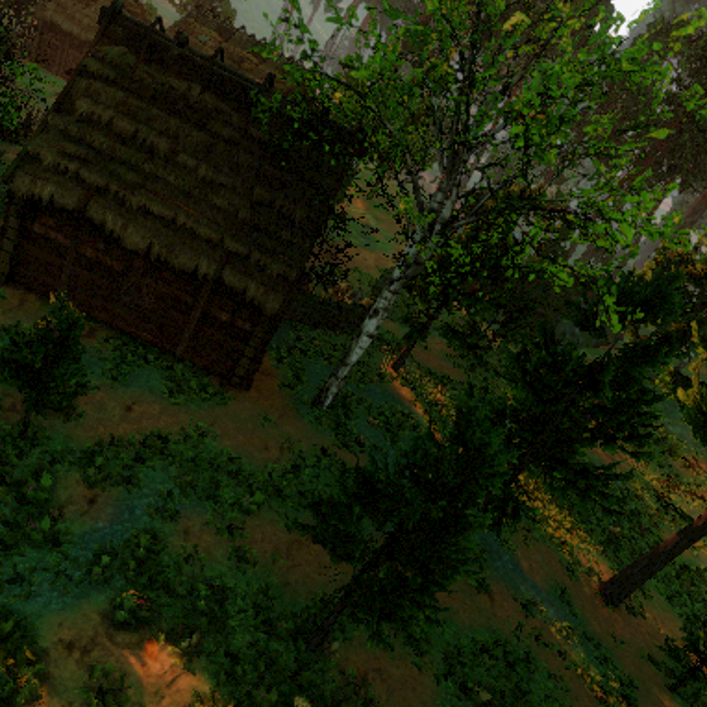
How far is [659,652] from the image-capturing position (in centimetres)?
2046

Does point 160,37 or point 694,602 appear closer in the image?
point 160,37

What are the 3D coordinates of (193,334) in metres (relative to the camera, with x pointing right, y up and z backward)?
(-4.99, 0.60, -17.69)

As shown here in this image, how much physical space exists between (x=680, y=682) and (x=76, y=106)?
24286 mm

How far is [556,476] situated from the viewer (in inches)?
581

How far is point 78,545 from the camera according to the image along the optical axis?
35.8 feet

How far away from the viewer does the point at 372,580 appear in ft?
32.4

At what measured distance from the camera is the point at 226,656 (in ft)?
34.7

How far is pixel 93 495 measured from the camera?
1207 cm

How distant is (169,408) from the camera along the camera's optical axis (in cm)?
1581

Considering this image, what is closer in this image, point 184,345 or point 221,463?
point 221,463

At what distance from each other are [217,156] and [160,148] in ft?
5.44

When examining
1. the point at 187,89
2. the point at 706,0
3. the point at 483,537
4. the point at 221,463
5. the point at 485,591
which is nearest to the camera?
the point at 221,463

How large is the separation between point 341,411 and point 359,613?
11155 millimetres

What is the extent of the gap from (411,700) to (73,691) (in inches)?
266

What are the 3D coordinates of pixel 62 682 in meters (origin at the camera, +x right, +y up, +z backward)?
(-4.53, -5.09, -8.54)

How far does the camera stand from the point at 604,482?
559 inches

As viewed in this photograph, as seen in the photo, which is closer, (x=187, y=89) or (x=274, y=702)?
(x=274, y=702)

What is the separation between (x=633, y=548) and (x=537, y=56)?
1964cm

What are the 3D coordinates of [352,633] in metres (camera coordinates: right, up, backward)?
(-0.09, -6.02, -12.66)

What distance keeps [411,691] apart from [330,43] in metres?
84.4

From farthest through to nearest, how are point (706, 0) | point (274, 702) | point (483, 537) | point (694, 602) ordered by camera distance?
point (706, 0) > point (694, 602) > point (483, 537) > point (274, 702)

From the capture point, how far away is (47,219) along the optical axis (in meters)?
16.1
